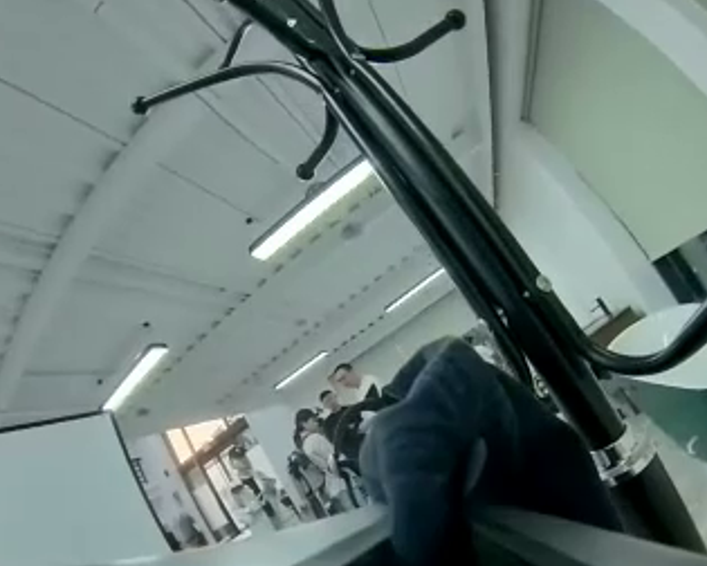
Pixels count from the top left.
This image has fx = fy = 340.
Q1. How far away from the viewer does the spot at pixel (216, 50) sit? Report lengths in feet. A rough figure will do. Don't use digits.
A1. five feet

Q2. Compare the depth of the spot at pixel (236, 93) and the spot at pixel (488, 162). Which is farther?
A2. the spot at pixel (488, 162)

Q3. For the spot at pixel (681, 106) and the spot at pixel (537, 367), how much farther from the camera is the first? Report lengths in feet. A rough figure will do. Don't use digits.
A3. three feet

